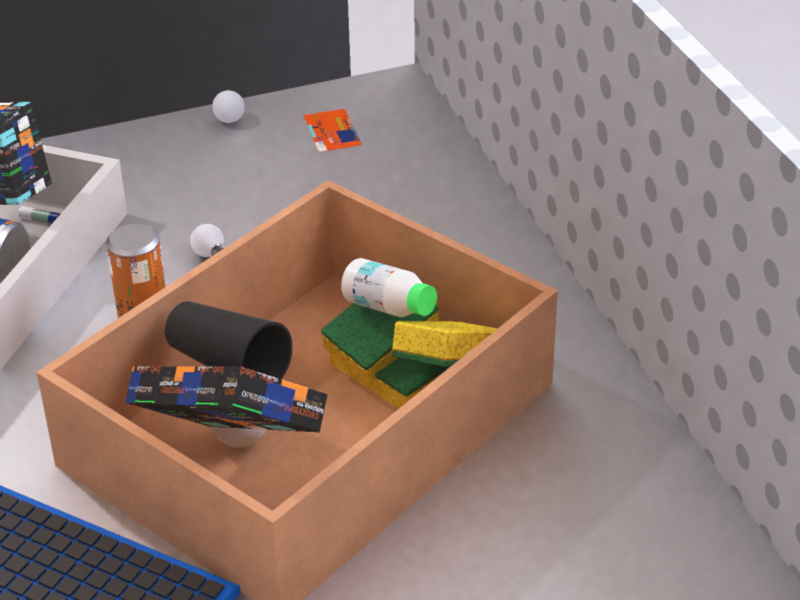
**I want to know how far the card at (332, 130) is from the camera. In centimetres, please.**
About 207 cm from the camera.

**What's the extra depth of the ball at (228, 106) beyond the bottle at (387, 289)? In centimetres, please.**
The gap is 44 cm.

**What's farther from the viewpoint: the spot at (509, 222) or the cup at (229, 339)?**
Farther: the spot at (509, 222)

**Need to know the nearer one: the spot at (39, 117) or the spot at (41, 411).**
The closer one is the spot at (41, 411).

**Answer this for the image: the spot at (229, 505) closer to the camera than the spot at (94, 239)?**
Yep

